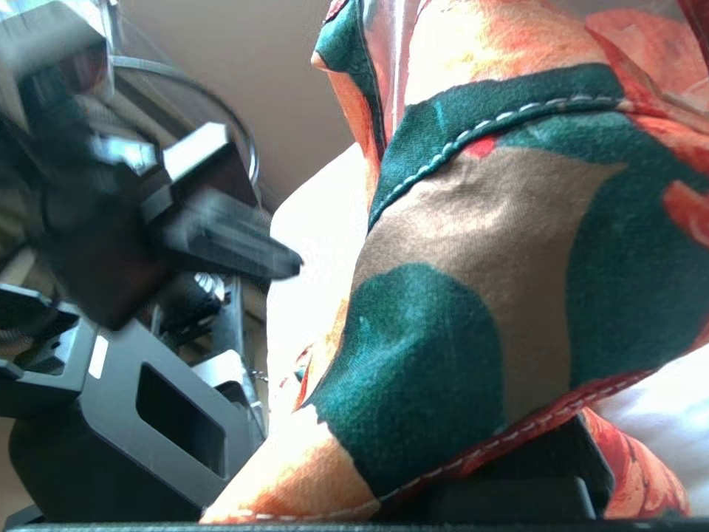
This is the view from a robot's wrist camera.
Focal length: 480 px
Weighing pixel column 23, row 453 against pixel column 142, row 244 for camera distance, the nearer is pixel column 142, row 244.
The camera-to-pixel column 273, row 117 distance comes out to 5 feet.
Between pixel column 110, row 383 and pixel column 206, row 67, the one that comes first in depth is pixel column 110, row 383.
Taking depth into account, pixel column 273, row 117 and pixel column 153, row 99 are 1 foot apart.
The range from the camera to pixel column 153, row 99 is 4 feet.
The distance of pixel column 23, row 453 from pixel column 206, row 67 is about 4 feet.
